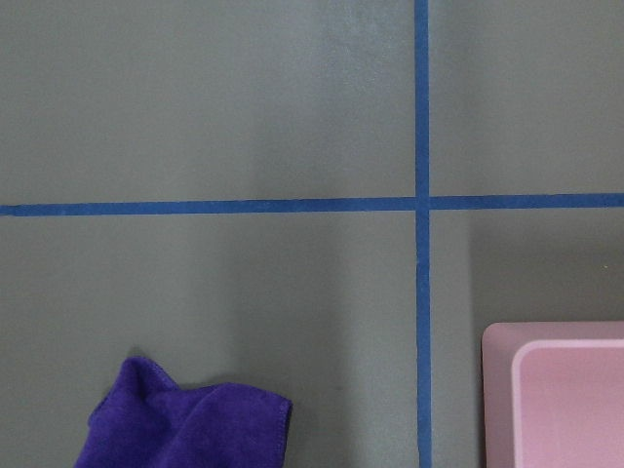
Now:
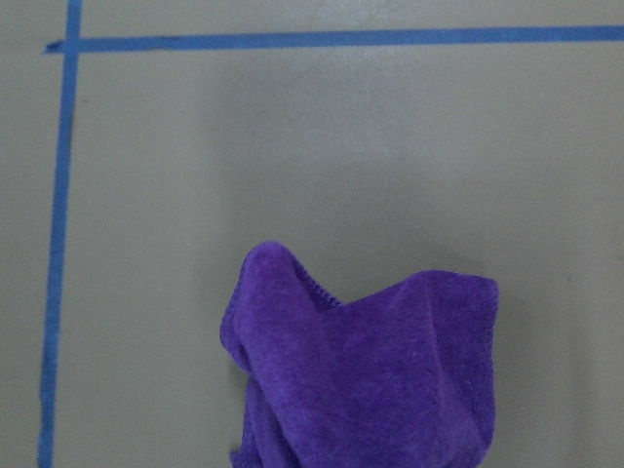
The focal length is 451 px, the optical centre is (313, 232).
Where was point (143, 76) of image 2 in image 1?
out of view
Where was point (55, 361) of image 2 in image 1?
out of view
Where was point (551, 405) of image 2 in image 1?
out of view
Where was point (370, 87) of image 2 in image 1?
[149, 226]
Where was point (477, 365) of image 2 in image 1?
out of view
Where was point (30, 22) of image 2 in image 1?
out of view
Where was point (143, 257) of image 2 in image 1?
out of view
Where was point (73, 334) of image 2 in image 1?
out of view
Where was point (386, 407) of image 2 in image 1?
out of view
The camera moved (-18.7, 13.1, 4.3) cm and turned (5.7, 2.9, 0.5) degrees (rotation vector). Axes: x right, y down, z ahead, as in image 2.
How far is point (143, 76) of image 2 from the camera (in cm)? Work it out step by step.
In image 1: out of view, so can't triangulate
Depth by eye ~ 31.9 cm
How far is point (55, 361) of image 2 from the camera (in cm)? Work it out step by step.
In image 1: out of view, so can't triangulate
Depth by eye ~ 30.1 cm
